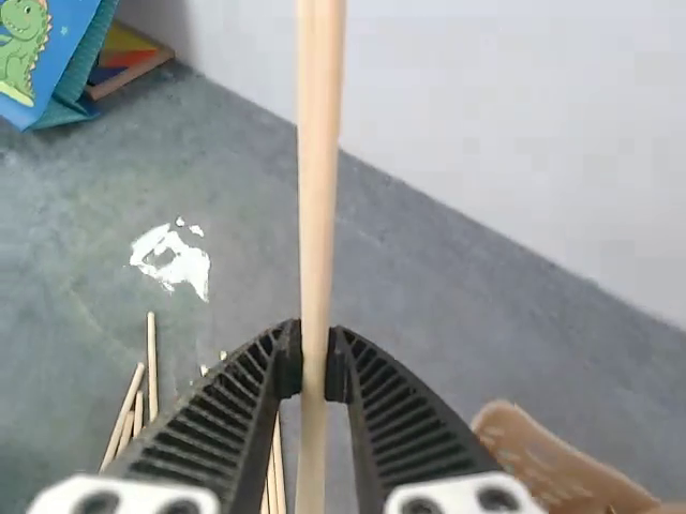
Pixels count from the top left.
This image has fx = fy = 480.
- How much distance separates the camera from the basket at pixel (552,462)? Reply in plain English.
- From the lens, the basket at pixel (552,462) is about 10.2 inches away.
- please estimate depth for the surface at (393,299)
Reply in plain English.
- The camera sees the surface at (393,299) at a depth of 17.8 inches.
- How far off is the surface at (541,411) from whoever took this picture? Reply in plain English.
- The estimated depth of the surface at (541,411) from the camera is 15.8 inches.
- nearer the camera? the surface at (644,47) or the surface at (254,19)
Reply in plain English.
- Measured from the camera, the closer of the surface at (644,47) and the surface at (254,19) is the surface at (644,47).
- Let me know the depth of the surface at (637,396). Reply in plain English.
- The depth at the surface at (637,396) is 16.4 inches.
